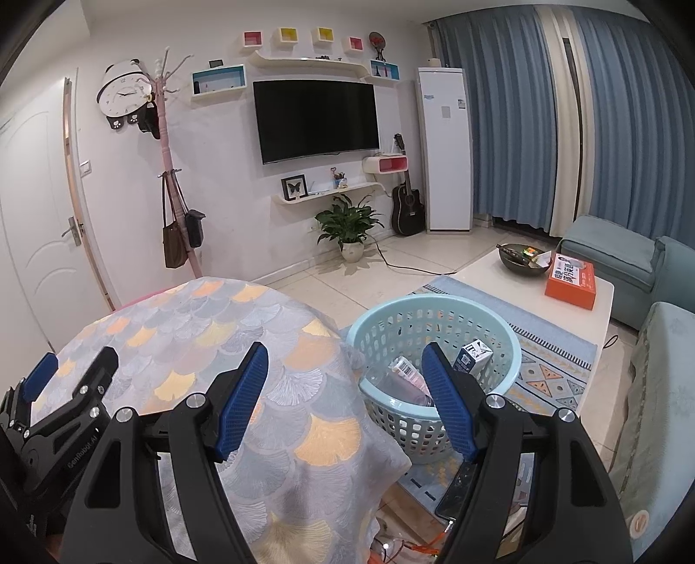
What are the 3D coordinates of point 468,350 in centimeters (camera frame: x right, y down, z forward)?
(19.7, 11.2, 39.5)

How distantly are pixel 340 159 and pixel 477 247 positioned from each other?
1416mm

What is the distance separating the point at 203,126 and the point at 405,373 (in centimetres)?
181.8

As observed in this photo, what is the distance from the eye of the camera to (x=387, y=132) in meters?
2.220

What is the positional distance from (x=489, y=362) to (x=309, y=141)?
1877 mm

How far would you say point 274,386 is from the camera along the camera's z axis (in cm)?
23.3

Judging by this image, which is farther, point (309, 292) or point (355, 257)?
point (355, 257)

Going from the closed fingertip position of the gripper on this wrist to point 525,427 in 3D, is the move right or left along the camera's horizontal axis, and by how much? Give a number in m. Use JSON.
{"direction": "right", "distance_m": 0.053}

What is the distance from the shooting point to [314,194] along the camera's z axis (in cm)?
195.3

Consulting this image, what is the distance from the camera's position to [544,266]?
90.3cm

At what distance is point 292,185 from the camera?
187.2 cm

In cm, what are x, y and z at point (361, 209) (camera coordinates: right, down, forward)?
(10.4, -56.0, 200.5)

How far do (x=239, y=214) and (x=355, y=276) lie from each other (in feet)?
3.120

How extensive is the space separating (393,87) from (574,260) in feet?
7.332

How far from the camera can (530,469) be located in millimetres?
312

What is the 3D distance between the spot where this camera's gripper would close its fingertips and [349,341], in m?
0.272

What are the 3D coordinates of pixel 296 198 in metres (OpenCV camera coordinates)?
(-0.380, -0.614, 1.884)

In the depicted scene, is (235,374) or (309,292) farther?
(309,292)

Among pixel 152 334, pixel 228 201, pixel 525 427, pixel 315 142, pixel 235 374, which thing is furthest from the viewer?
pixel 315 142

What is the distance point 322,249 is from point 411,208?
1025 millimetres

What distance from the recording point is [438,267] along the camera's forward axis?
196.3 cm

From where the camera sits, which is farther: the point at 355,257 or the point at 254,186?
the point at 355,257

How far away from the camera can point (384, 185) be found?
2402mm

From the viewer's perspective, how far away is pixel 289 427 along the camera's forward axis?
0.193 m

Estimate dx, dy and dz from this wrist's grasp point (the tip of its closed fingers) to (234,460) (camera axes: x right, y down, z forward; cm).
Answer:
(-9.1, 10.5, 3.5)

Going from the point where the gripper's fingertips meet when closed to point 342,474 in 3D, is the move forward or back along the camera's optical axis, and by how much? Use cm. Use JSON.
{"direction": "forward", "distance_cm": 2.7}

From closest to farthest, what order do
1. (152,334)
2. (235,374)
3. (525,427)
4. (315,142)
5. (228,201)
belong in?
(525,427)
(235,374)
(152,334)
(228,201)
(315,142)
